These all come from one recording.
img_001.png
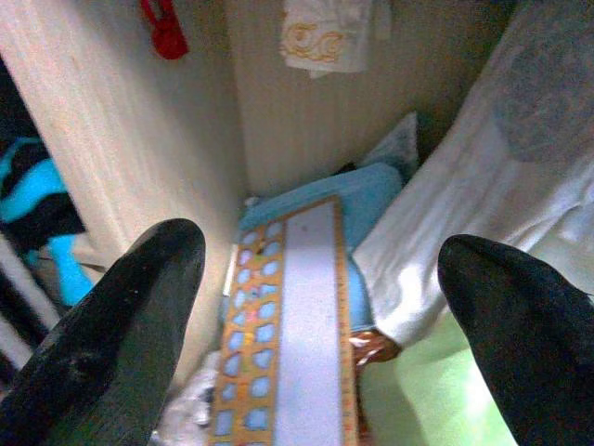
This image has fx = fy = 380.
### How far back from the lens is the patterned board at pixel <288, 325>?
504 millimeters

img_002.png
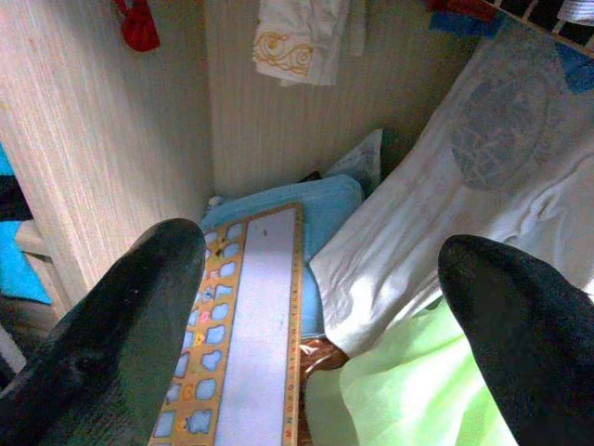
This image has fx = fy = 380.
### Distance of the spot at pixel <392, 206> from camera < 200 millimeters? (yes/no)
no

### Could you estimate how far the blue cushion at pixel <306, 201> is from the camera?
595 millimeters

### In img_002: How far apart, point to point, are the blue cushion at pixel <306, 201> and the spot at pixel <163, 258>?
521 millimeters

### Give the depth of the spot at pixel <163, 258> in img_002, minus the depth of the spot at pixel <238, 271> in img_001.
-543 millimeters

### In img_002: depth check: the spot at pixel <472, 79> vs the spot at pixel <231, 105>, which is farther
the spot at pixel <231, 105>

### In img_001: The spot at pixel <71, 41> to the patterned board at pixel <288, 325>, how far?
385 millimeters

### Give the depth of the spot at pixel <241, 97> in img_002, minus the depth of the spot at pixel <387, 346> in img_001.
141 millimeters

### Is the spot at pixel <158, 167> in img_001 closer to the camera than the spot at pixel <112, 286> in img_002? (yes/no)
no

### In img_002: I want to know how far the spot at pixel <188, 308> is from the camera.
90 millimeters

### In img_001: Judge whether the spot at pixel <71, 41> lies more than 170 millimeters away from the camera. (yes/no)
yes

